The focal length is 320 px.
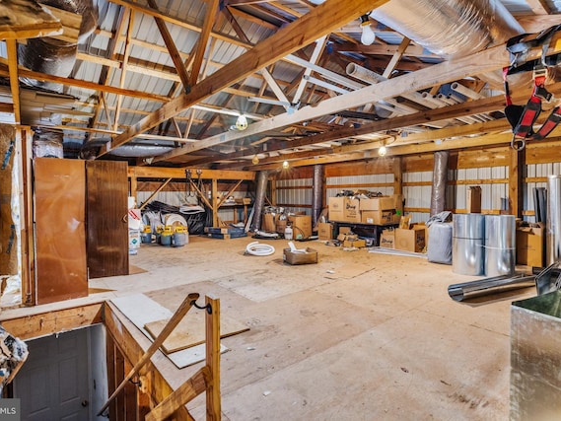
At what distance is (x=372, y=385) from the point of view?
1.88m

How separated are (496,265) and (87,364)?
5.95 m

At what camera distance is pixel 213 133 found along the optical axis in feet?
23.1

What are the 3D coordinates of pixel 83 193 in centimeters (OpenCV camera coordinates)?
(-224, -19, 348)

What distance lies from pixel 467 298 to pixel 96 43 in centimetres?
517

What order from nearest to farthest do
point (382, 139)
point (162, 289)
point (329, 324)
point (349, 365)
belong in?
point (349, 365), point (329, 324), point (162, 289), point (382, 139)

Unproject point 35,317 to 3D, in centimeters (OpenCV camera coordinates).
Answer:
(-243, 106, 302)

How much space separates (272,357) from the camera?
2.19m

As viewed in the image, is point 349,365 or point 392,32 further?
point 392,32

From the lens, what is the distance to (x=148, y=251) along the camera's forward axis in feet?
21.0

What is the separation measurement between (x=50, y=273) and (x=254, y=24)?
385cm

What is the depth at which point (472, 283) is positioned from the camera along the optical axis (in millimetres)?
3580

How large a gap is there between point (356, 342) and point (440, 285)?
6.75ft

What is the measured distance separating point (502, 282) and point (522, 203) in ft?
9.18

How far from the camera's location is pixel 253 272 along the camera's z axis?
462 cm

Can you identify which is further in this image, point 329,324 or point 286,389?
point 329,324

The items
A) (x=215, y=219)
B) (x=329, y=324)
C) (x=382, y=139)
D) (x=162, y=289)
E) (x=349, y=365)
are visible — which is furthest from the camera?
(x=215, y=219)

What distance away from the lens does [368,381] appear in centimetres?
193

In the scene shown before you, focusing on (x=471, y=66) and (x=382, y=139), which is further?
(x=382, y=139)

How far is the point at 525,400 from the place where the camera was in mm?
1225

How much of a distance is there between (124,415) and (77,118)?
4404 mm

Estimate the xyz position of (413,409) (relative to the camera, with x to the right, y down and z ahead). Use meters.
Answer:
(0.70, 1.05, 1.69)

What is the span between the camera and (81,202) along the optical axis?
3.48 m
